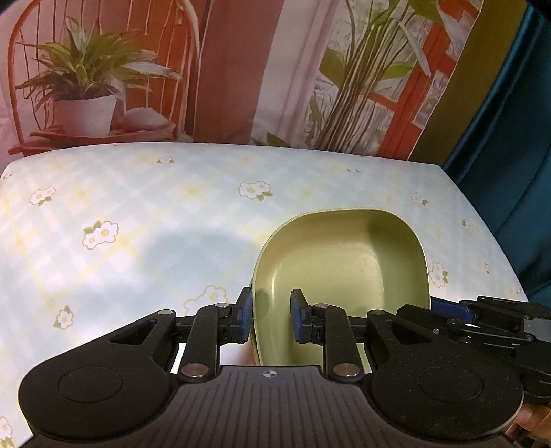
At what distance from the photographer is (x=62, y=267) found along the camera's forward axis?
0.607 feet

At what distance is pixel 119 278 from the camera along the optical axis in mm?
198

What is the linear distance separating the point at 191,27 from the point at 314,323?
0.399m

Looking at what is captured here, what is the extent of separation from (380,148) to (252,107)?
0.944 ft

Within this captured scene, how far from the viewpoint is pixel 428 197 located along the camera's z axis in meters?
0.423

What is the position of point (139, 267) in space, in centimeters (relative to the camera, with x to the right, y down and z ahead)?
(-12.1, 3.2, 21.2)

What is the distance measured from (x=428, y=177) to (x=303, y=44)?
14.97 inches

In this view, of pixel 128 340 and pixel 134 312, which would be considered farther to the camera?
pixel 134 312

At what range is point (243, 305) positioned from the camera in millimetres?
110

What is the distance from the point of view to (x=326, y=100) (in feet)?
1.353

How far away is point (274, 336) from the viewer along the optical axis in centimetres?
16.1

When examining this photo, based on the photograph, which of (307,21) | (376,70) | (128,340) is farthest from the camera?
(376,70)

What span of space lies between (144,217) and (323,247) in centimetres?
18.6

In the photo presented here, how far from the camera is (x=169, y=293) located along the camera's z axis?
8.05 inches

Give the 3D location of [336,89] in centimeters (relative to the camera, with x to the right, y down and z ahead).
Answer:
(11.5, -25.4, 39.6)

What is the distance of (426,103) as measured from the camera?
16.79 inches

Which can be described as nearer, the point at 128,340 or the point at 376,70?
the point at 128,340

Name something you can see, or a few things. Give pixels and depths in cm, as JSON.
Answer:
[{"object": "green bowl", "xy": [348, 272], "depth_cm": 19.9}, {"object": "floral tablecloth", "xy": [138, 224], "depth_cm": 24.3}]
